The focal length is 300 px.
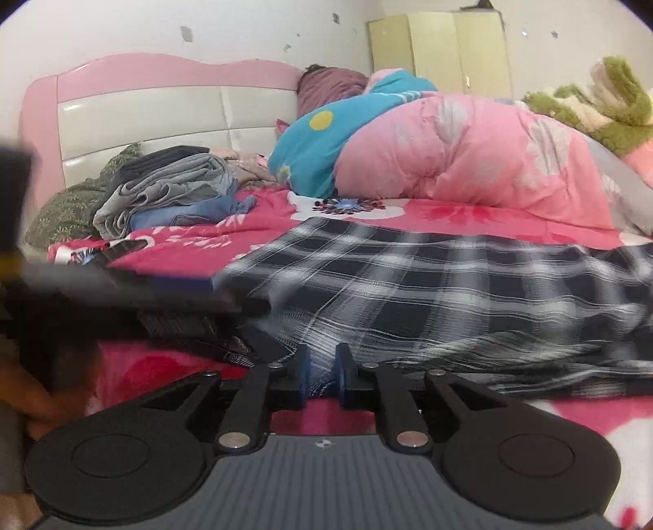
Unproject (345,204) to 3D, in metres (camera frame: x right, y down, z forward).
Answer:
(0.043, -0.146, 0.574)

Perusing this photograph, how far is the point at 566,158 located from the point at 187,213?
0.662 metres

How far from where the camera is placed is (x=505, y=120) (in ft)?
1.361

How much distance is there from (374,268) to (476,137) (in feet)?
1.224

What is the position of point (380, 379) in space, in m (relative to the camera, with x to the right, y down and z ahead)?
(0.017, 0.030, 0.087)

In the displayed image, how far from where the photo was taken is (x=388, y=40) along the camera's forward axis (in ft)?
5.818

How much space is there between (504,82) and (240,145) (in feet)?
6.072

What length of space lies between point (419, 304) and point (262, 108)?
4.171ft

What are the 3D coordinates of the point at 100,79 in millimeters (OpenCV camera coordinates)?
(-710, -640, 608)

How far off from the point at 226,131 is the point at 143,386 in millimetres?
1118

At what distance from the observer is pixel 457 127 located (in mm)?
461

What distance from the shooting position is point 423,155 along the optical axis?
0.499 m

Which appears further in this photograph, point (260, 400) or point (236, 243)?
point (236, 243)

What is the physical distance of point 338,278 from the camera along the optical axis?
236mm

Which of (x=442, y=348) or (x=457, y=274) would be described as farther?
(x=457, y=274)

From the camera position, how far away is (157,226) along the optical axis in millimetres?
473

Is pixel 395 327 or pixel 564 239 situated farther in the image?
pixel 564 239

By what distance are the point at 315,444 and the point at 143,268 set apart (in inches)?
13.87

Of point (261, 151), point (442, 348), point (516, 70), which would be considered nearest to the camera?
point (442, 348)

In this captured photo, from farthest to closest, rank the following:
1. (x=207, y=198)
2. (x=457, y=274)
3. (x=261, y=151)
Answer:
(x=261, y=151), (x=207, y=198), (x=457, y=274)

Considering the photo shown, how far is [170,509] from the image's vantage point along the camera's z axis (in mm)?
34

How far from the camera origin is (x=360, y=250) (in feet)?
0.996

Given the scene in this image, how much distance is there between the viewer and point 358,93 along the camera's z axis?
3.417 ft
